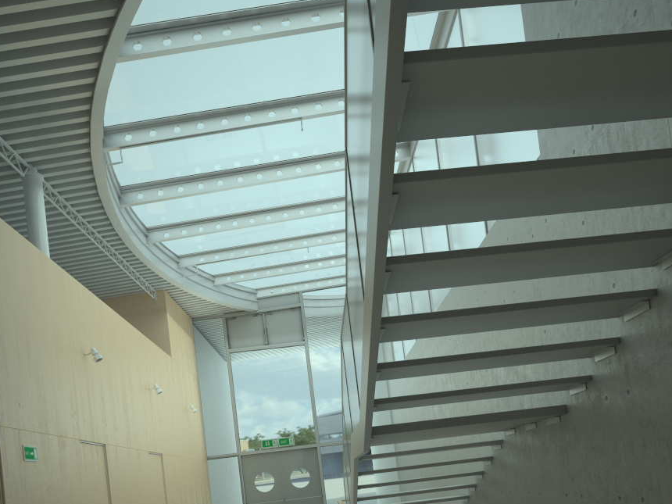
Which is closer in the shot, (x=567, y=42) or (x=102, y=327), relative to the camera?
(x=567, y=42)

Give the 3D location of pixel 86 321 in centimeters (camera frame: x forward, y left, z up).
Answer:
(882, 323, -90)

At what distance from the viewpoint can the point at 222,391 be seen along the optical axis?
54.2 feet

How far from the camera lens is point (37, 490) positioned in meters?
6.24

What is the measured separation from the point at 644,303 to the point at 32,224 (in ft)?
22.8

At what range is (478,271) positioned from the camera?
3.37 meters

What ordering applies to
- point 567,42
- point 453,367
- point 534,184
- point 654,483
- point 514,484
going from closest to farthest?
point 567,42
point 534,184
point 654,483
point 453,367
point 514,484

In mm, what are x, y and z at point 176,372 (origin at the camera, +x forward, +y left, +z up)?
(13959, 3369, -2468)

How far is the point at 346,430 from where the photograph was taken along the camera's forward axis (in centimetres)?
775

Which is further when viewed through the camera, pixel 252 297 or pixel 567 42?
pixel 252 297

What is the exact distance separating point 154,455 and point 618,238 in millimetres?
9659

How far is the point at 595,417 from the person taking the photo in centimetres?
435

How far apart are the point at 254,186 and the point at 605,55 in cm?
938

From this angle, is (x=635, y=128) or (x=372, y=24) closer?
(x=372, y=24)

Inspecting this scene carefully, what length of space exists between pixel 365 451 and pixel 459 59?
3.26 m

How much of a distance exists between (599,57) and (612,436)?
2.62 metres

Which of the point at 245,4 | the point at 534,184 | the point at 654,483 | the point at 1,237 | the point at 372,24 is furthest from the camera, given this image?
the point at 245,4

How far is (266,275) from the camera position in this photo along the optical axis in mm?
15707

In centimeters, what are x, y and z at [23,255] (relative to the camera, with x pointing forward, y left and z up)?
(727, 323, -6)

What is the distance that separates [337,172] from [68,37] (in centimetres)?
551

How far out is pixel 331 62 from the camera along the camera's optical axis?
870cm

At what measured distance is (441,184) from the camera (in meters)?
2.77

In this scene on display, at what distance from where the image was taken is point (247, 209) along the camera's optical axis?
12.3 m
